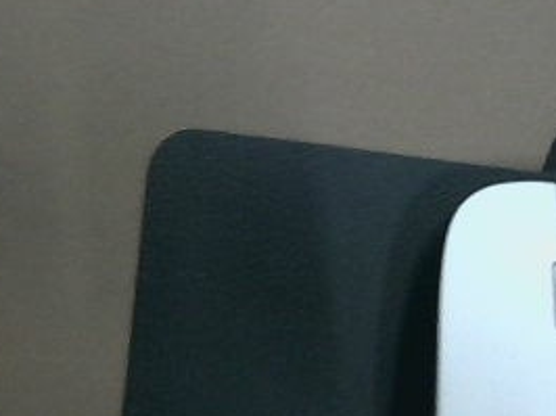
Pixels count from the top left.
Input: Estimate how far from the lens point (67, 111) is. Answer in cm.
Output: The camera is 21.8 cm from point (67, 111).
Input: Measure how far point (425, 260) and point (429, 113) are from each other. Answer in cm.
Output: Best guess: 3.5 cm.
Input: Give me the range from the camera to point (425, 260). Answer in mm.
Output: 226 mm.
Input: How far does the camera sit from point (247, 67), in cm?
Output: The depth is 22.4 cm.
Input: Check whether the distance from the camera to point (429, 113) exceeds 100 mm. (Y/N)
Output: Y.
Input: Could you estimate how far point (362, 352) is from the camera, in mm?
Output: It's roughly 224 mm from the lens.
